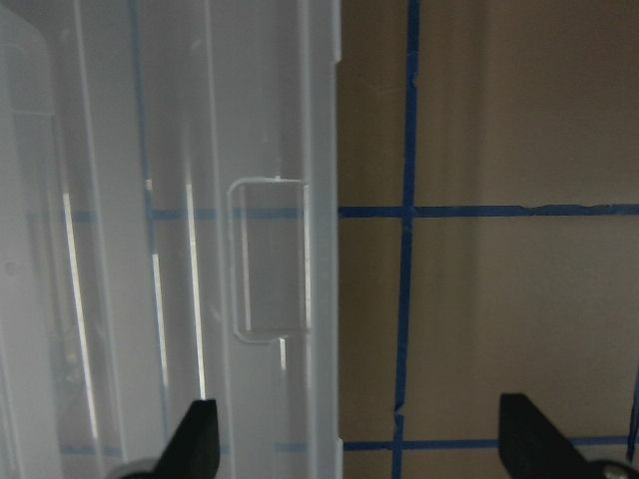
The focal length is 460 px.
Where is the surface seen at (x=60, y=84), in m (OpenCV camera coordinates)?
(-0.220, -0.133, 0.391)

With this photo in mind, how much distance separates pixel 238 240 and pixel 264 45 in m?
0.171

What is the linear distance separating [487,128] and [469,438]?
12.14 inches

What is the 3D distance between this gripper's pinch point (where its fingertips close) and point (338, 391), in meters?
0.315

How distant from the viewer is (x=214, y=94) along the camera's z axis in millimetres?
397

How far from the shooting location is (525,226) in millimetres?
425

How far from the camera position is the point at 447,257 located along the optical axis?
0.432m

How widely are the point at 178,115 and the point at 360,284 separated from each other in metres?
0.223

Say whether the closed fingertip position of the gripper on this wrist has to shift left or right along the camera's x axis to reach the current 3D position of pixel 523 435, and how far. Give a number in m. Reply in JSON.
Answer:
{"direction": "right", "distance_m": 0.044}

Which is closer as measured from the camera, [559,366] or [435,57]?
[435,57]

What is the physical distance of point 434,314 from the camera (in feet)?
1.456

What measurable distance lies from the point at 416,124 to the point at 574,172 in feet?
0.491

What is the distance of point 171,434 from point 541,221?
0.417 metres

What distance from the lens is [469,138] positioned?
1.336 ft

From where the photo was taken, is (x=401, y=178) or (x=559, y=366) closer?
(x=401, y=178)

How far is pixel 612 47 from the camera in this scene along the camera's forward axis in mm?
391

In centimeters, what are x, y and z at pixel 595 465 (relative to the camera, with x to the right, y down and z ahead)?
(6.2, 5.1, 10.4)

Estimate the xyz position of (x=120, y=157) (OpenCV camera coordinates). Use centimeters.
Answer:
(-17.6, -7.4, 40.8)

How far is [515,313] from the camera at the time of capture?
444 millimetres

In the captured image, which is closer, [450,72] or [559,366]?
[450,72]

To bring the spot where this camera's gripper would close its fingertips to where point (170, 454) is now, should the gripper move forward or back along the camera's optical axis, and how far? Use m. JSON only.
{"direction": "back", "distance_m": 0.046}

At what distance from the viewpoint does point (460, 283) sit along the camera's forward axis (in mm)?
437

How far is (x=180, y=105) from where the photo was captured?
1.306 ft

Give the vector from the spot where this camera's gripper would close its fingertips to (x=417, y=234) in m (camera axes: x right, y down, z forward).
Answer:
(0.077, -0.064, 0.266)

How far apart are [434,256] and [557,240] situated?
0.374 feet
